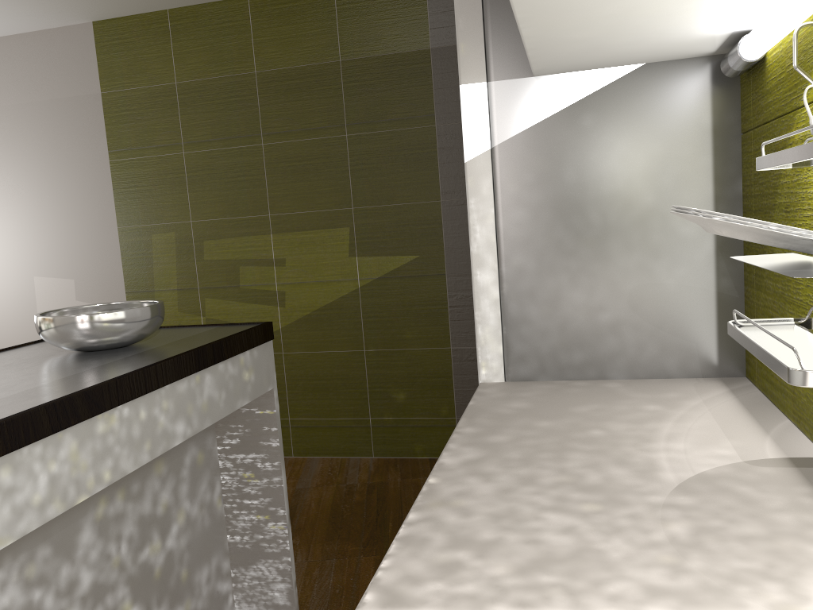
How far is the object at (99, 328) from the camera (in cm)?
183.7
